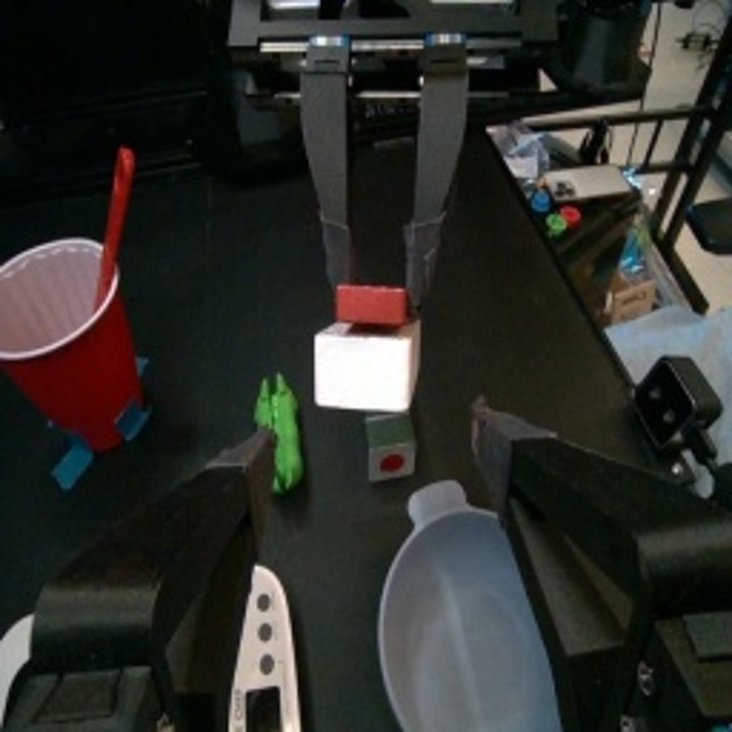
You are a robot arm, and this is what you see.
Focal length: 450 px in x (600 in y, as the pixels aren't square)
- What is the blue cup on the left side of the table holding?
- The cup is red; it holds a red utensil.
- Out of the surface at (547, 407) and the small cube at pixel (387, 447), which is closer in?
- the small cube at pixel (387, 447)
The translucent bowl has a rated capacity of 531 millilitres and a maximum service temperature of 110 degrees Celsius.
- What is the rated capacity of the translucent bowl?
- The rated capacity of the translucent bowl is 531 millilitres.
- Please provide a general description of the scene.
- Robotic grippers are positioned over a black tabletop that holds several small items, including blocks, a green object, a translucent bowl and a cup with a utensil in it. A second gripper reaches in from the far side of the table. Beyond the table's right edge, assorted items are visible in the background.
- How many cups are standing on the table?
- There is one cup on the table.
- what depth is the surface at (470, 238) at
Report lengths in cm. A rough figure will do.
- 51 cm
